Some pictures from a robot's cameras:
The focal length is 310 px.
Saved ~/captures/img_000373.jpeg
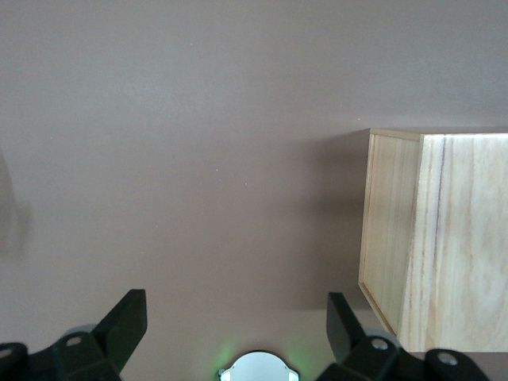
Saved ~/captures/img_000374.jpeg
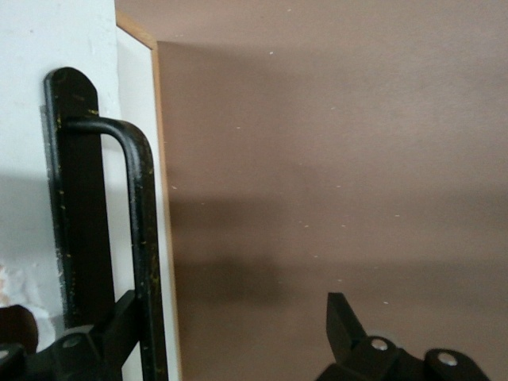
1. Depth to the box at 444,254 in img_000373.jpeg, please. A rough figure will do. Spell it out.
forty-four centimetres
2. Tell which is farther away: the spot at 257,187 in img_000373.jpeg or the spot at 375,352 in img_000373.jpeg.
the spot at 257,187 in img_000373.jpeg
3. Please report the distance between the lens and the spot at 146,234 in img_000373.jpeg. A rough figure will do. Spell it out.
sixty-seven centimetres
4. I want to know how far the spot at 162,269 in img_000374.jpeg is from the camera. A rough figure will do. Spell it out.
twenty-nine centimetres
